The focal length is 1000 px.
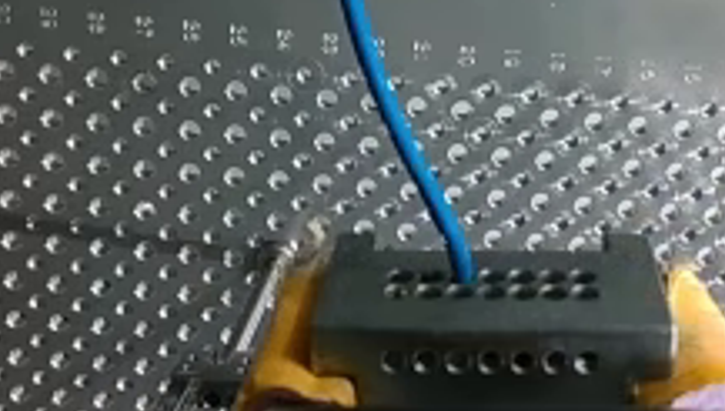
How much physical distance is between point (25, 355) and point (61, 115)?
0.405 ft

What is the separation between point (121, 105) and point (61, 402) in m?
0.15

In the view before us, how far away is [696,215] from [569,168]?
63mm

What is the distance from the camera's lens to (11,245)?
1.598 feet

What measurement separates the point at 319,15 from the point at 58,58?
0.12 metres

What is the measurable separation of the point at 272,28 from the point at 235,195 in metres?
0.08

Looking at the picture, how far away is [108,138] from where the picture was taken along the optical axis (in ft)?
1.52

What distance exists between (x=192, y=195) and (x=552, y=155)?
0.17 metres

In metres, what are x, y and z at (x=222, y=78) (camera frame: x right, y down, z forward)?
(-0.061, -0.056, 0.449)

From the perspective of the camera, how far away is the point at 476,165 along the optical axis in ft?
1.48

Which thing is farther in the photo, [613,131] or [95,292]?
[95,292]

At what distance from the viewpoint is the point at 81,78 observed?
45.6cm

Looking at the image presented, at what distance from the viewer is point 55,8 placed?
44.6 cm

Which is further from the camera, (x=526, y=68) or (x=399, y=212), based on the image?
(x=399, y=212)

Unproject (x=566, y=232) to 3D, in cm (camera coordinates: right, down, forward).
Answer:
(9.4, 1.3, 45.9)

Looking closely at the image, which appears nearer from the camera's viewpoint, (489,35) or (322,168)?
(489,35)

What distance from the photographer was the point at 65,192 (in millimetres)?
475

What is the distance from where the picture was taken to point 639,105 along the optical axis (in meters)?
0.43

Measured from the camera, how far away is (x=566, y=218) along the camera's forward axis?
18.00 inches

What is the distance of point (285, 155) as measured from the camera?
1.505 ft

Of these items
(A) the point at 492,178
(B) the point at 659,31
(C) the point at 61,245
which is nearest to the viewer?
(B) the point at 659,31

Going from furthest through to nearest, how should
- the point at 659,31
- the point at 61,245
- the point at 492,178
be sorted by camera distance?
the point at 61,245 > the point at 492,178 > the point at 659,31

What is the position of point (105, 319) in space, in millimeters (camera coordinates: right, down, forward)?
(-120, 53, 496)
